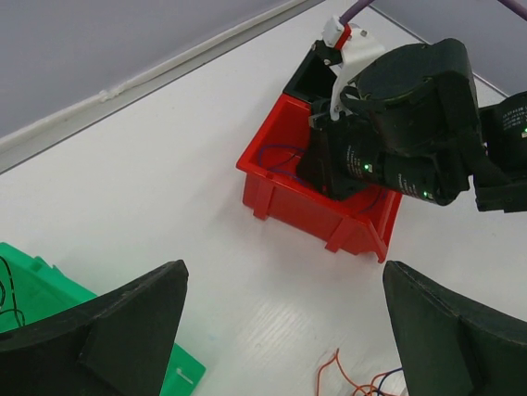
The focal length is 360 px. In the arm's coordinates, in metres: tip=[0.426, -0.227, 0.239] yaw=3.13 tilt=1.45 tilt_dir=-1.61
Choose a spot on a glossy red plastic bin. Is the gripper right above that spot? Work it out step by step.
Glossy red plastic bin: pixel (355, 224)
Spot straight below the gripper: (250, 370)
Gap right in the image ≈ 0.088 m
Gap up in the image ≈ 0.121 m
Image right, in the arm's axes = (cos(yaw), sin(yaw)) = (cos(3.13), sin(3.13)) = (-1.000, 0.012)
Image up, in the arm's axes = (-sin(yaw), cos(yaw)) = (-0.012, -1.000)
Move = gap right × image right + gap up × image up = 0.088 × (-1.000, 0.012) + 0.121 × (-0.012, -1.000) = (-0.089, -0.120) m
New position = tip + move = (0.426, -0.227) + (-0.089, -0.120) = (0.337, -0.347) m
Length of the move = √((-0.089)² + (-0.120)²) = 0.149 m
Lined up (within 0.02 m)? 0.149 ≥ 0.02, so no
